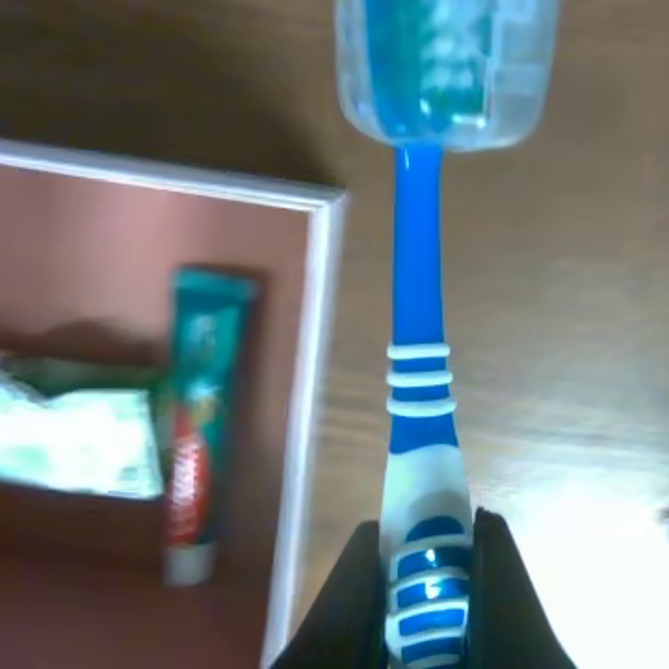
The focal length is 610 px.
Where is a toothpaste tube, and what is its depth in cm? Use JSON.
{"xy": [212, 296], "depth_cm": 25.3}
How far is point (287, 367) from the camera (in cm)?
27.2
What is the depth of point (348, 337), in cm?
27.1
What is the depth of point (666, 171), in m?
0.26
